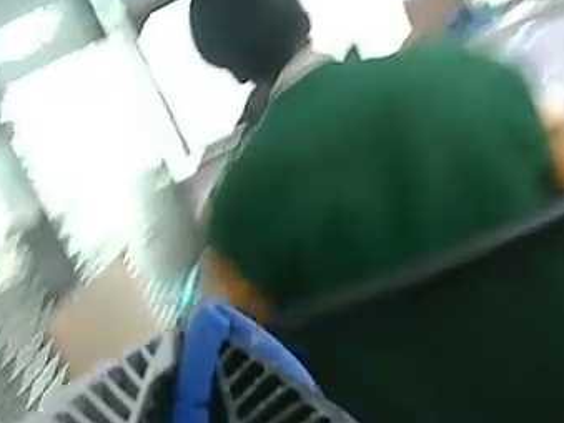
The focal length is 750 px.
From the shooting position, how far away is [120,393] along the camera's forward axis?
107mm

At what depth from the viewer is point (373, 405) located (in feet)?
2.629

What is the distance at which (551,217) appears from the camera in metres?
0.710

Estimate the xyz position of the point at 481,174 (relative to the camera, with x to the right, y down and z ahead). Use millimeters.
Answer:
(210, -40, 812)

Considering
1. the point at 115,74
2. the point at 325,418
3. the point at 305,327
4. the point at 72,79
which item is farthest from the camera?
the point at 115,74

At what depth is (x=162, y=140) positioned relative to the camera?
203.8 cm

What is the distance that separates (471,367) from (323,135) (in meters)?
0.289

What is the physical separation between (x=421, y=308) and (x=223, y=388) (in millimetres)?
652

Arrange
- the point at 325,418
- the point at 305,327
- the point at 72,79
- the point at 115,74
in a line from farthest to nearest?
1. the point at 115,74
2. the point at 72,79
3. the point at 305,327
4. the point at 325,418

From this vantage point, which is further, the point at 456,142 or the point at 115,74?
the point at 115,74

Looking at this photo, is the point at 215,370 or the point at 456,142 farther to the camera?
the point at 456,142

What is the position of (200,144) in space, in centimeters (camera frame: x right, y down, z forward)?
(-25.6, -21.2, 234.3)

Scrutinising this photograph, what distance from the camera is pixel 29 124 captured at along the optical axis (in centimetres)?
142.8

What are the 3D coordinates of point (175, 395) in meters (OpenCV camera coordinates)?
(-0.017, 0.030, 0.122)

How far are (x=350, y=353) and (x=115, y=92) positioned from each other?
127.8 centimetres

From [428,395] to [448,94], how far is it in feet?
1.059

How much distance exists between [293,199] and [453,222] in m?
0.173

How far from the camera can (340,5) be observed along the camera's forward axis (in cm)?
232.7

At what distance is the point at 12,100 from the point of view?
4.571ft

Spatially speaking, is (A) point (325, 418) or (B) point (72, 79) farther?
(B) point (72, 79)

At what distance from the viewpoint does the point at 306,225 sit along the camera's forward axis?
0.839m

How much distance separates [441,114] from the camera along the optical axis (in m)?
0.826

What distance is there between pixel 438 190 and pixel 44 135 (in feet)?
3.034
